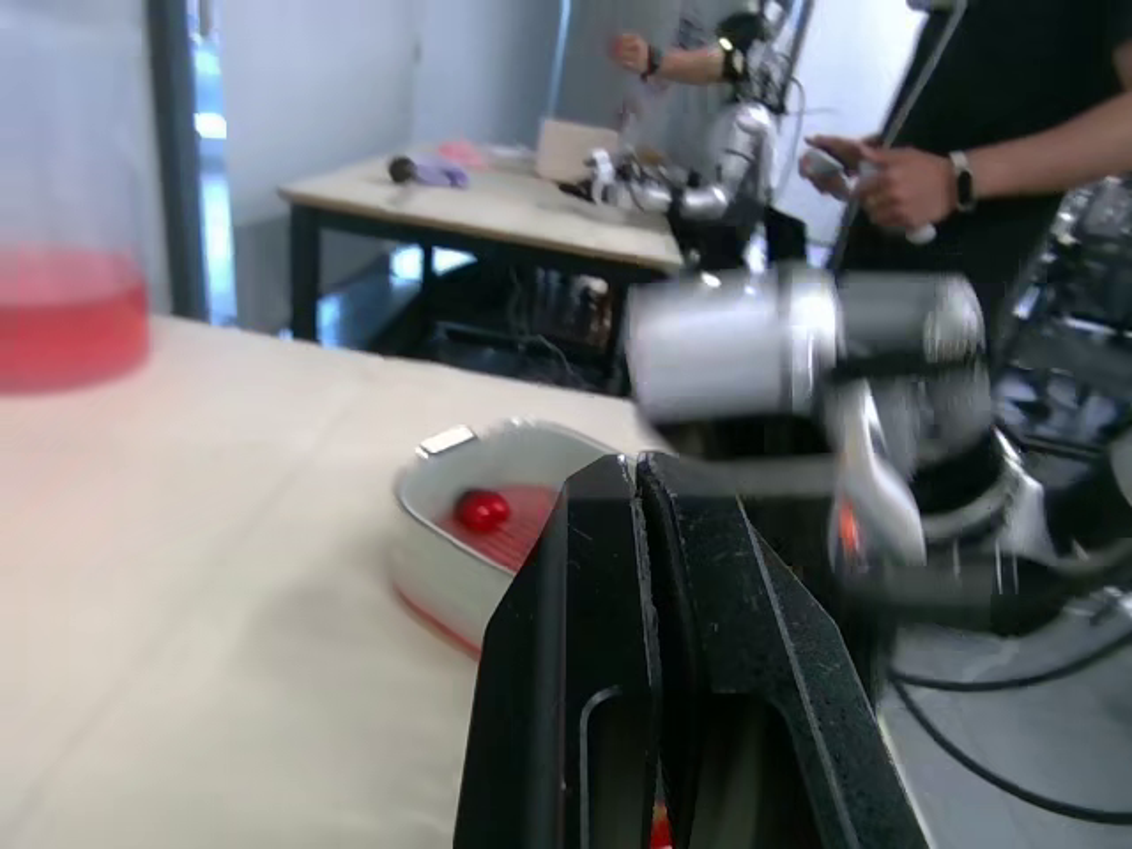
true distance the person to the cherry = 89 centimeters
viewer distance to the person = 91 centimeters
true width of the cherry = 3 centimeters
